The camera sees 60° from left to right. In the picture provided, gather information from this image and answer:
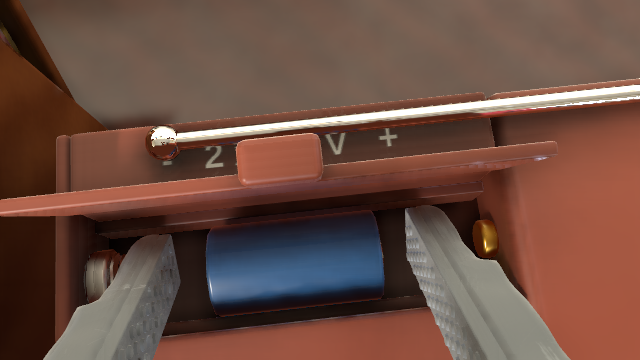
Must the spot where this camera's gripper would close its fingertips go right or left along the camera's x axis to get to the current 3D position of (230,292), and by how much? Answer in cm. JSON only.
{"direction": "left", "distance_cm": 2.2}

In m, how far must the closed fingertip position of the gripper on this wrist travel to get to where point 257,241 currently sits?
0.026

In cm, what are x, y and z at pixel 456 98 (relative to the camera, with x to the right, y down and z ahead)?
(4.8, -2.9, 19.4)

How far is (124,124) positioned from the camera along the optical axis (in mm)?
359

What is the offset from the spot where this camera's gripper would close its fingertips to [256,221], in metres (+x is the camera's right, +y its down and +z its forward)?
(-0.016, -0.004, 0.049)

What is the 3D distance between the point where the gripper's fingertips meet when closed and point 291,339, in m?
0.032

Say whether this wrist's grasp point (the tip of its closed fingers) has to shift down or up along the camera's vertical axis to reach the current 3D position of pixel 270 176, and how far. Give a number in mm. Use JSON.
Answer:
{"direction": "up", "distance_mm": 21}

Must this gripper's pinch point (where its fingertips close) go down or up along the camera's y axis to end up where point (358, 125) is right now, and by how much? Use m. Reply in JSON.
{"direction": "up", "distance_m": 0.038}

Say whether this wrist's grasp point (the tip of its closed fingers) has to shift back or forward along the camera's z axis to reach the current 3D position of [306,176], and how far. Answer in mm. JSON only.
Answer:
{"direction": "back", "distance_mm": 39}

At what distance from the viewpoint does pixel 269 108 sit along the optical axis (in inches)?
14.20

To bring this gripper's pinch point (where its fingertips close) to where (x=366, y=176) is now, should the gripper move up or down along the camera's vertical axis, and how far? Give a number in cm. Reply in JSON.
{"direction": "up", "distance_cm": 2.1}

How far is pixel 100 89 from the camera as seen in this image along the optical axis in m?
0.364

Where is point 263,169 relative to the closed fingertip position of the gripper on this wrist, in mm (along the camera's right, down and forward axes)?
(-4, -22, -40)

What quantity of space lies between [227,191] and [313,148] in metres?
0.027

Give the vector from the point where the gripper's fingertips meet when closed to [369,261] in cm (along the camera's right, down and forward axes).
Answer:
(2.5, 0.8, 1.9)

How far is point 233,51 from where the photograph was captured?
370mm

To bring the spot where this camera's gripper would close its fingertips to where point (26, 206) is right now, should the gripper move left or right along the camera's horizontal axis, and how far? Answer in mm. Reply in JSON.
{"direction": "left", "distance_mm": 65}

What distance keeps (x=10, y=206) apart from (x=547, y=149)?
13.7 cm

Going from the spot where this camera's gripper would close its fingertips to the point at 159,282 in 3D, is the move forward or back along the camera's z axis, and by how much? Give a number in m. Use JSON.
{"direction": "back", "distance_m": 0.021}
